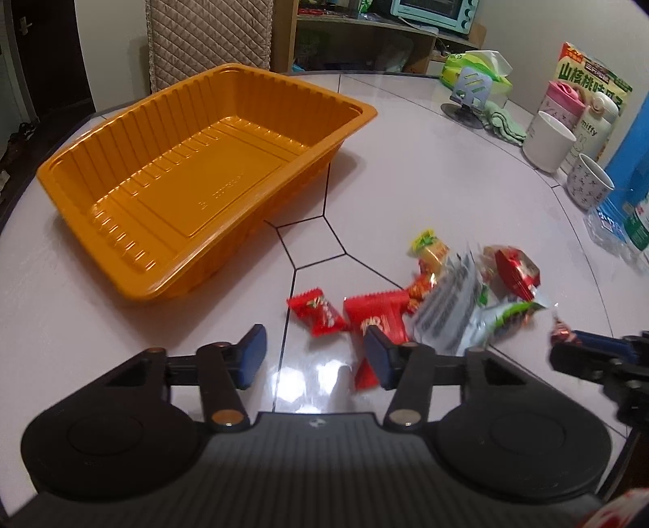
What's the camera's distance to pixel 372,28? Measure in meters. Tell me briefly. Pixel 372,28 is at a depth of 1.128 metres.
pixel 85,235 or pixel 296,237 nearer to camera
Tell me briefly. Between pixel 85,235 and pixel 296,237, the one closer to the camera is pixel 85,235.
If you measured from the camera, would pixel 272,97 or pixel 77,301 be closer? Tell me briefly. Between pixel 272,97 and pixel 77,301, the one that comes first in depth is pixel 77,301.
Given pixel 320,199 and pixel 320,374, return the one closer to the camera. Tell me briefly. Of pixel 320,374 and pixel 320,199, the one nearer the lens is pixel 320,374.
